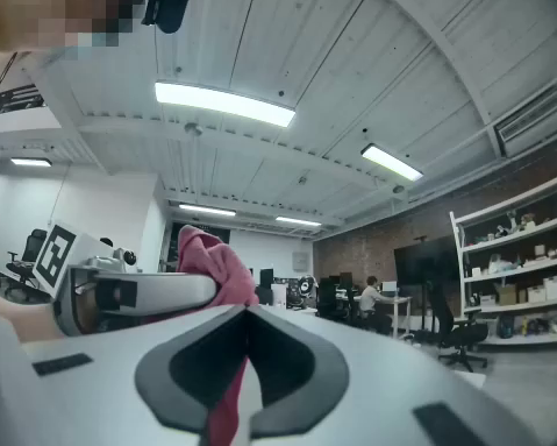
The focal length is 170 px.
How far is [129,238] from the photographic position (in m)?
2.30

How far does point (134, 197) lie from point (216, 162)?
1.65 m

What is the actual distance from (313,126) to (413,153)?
1780 millimetres

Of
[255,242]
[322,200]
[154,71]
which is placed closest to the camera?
[154,71]

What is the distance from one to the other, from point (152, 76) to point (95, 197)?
97.40 inches

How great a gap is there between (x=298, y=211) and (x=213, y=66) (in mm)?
3979

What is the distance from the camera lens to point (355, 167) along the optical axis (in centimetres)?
292.6

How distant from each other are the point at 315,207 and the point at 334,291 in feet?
7.15

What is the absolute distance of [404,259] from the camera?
322.3 centimetres

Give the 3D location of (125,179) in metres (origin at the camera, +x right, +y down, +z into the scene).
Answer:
(-2.821, -0.807, 2.483)

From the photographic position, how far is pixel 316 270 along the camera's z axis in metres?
5.38

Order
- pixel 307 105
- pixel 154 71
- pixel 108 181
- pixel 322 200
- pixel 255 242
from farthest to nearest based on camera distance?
pixel 255 242, pixel 322 200, pixel 108 181, pixel 307 105, pixel 154 71

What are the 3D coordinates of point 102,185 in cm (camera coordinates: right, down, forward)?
(-319.3, -68.9, 225.5)

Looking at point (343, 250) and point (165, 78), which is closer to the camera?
point (165, 78)

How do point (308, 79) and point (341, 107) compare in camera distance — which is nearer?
point (308, 79)

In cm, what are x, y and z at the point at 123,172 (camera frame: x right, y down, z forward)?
(-289.3, -95.7, 250.0)

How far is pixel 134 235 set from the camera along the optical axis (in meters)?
2.35

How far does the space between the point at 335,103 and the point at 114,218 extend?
3.72 m

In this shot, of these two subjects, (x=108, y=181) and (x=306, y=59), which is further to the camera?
(x=108, y=181)

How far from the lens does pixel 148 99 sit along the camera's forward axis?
1.43 metres

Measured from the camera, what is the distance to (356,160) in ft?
8.99

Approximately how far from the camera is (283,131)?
2.16 m

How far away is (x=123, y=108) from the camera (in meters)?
1.44
